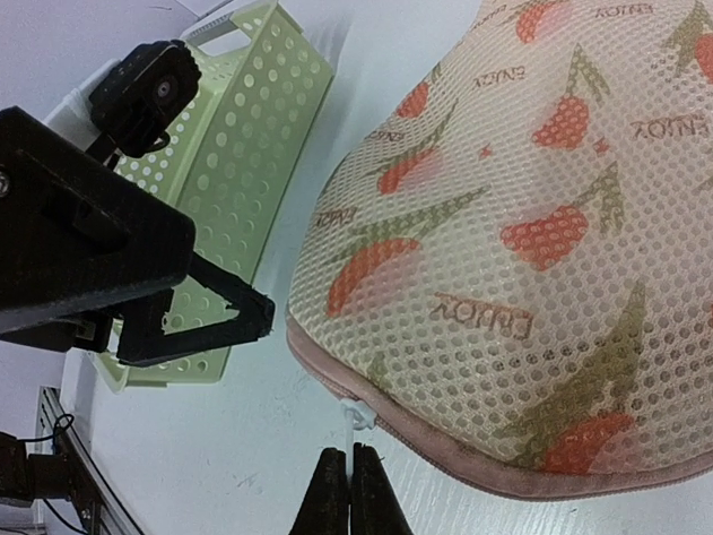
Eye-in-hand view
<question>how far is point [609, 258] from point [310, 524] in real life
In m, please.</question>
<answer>0.080m</answer>
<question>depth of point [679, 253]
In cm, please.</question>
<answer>6.2cm</answer>
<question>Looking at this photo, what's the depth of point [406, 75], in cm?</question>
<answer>25.3cm</answer>
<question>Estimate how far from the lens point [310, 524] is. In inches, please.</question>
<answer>2.4in</answer>
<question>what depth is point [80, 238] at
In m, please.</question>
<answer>0.081m</answer>
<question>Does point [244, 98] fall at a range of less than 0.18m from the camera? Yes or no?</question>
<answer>no</answer>
